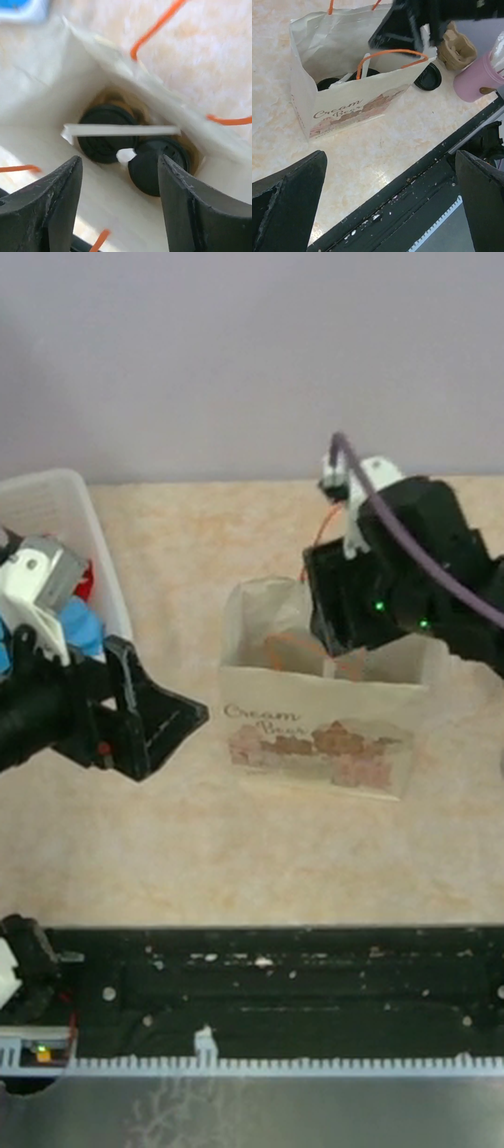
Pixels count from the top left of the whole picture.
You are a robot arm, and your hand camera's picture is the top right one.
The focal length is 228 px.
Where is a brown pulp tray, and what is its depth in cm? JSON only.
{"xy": [457, 47], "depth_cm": 74.7}
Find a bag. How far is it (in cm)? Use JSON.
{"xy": [348, 108], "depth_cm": 40.1}
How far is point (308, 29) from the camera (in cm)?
33.9
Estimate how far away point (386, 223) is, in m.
0.529
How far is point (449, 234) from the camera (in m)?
0.572
